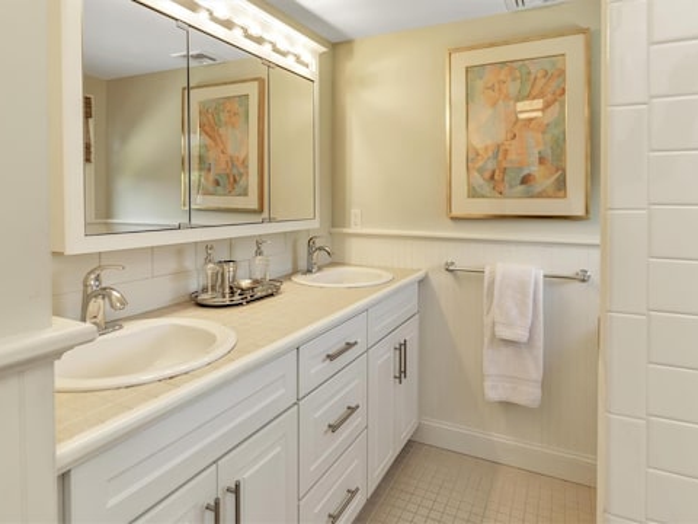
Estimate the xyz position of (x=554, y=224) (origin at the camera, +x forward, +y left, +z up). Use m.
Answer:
(2.17, -0.93, 0.17)

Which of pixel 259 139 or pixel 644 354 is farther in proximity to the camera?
pixel 259 139

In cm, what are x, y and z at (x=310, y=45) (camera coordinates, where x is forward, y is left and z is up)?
(230, 18, 103)

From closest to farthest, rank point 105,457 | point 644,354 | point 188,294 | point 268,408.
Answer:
point 644,354
point 105,457
point 268,408
point 188,294

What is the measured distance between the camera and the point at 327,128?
2605 mm

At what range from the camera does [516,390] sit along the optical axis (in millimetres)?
2200

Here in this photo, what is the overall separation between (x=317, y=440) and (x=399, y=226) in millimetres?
1344

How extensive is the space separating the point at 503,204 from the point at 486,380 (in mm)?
831

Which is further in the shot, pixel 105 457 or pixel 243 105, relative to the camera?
pixel 243 105

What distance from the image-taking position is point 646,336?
628mm

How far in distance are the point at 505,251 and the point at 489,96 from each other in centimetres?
72

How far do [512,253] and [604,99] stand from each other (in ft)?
5.48

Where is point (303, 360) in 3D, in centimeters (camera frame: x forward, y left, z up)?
(136, 13, -28)

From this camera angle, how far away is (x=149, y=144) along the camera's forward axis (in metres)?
1.52

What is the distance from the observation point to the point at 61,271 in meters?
1.32

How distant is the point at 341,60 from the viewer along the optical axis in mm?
2606

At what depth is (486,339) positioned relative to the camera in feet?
7.32

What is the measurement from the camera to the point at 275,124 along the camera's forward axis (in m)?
2.14

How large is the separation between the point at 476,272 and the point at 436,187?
472mm

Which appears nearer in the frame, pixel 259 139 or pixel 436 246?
pixel 259 139

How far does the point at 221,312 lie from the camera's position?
1.60 metres

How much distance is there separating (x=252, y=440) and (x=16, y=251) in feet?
2.64

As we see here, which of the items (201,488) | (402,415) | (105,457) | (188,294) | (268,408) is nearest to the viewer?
(105,457)
